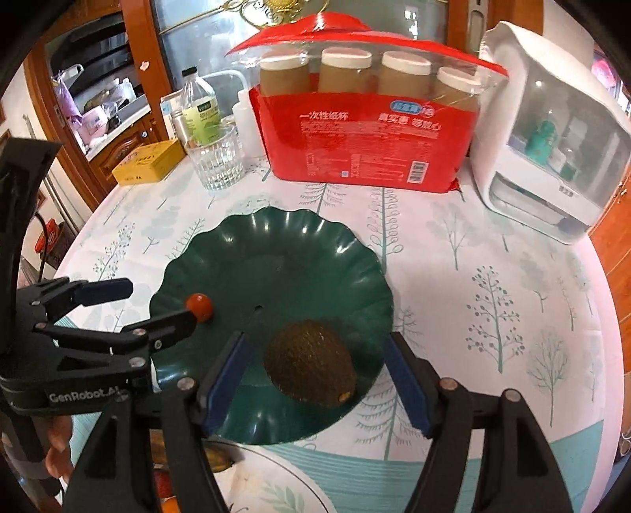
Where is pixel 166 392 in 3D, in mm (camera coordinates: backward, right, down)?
(-62, -51, 41)

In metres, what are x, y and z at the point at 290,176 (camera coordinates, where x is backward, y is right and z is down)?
(-0.335, -0.039, -0.139)

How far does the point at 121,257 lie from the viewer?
0.949ft

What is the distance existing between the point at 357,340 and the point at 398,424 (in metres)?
0.085

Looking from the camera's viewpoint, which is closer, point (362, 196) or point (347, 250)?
point (347, 250)

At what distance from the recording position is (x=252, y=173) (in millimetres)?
366

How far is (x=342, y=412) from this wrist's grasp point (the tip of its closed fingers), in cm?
7.5

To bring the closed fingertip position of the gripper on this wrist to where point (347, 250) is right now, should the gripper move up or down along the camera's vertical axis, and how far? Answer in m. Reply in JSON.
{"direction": "up", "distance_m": 0.058}

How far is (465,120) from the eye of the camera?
0.654 ft

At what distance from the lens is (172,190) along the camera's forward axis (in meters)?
0.367

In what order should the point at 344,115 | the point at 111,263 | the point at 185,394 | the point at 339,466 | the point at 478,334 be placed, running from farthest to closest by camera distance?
the point at 111,263 → the point at 344,115 → the point at 478,334 → the point at 339,466 → the point at 185,394

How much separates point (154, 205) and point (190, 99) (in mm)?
219

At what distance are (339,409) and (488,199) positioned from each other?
343 millimetres

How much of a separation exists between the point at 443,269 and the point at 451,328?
0.071 m

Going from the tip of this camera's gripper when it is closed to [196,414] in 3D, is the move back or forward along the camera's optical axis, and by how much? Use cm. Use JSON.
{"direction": "back", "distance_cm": 7.1}

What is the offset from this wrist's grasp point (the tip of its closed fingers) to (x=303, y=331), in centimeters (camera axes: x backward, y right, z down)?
(-3.0, -1.0, 0.4)

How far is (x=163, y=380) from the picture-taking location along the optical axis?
6.65 inches

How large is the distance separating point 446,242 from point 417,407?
25.4 centimetres

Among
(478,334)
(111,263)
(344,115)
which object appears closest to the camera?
(478,334)

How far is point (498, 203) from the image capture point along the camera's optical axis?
0.284 meters

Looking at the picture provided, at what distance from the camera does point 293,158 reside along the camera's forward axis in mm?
299

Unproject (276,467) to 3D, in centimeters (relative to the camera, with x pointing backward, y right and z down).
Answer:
(-15.1, -3.4, 16.5)

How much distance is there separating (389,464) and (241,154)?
46.6 cm

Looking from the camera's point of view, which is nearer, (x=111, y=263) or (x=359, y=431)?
(x=359, y=431)

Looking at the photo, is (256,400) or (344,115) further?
(344,115)

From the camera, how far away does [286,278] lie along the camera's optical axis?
0.797 feet

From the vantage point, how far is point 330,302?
8.87 inches
